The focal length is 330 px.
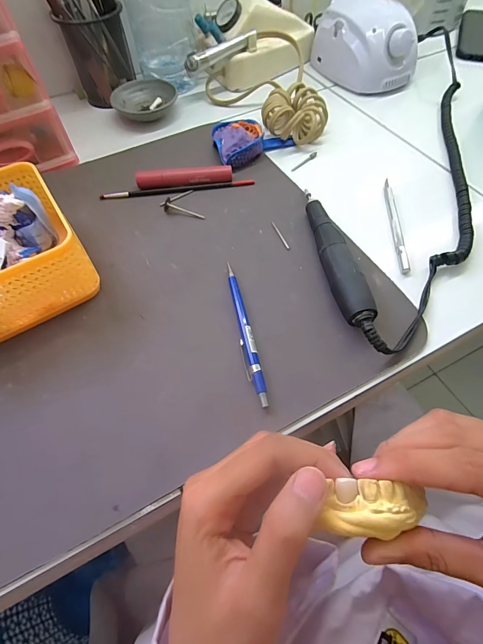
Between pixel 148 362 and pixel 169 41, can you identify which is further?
pixel 169 41

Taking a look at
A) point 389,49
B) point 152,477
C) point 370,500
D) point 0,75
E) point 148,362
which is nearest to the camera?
point 370,500

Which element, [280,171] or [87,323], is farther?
[280,171]

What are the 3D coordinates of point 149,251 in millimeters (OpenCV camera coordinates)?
(-91, -70, 324)

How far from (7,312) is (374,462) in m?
0.277

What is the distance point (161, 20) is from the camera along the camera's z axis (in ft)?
1.422

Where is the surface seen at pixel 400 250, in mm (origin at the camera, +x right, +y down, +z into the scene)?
(151, -68, 314)

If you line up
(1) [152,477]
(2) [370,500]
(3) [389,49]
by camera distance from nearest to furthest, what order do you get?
(2) [370,500], (1) [152,477], (3) [389,49]

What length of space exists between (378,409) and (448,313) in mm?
214

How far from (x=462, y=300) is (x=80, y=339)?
33.0cm

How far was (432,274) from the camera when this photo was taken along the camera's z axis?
0.988 feet

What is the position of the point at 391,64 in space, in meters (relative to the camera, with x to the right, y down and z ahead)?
(0.200, -0.345, 0.444)

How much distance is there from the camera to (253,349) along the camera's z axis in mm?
258

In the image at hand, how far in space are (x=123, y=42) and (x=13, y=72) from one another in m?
0.197

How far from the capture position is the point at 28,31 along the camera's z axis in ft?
1.443

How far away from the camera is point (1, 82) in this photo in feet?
1.055

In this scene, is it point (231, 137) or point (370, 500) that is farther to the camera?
point (231, 137)

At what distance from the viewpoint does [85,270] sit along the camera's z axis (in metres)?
0.276

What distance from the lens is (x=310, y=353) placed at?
0.266m

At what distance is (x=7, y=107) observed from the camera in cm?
33.8

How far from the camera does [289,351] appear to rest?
0.268 metres

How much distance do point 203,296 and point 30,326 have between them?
0.149 meters

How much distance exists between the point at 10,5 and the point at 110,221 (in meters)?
0.337
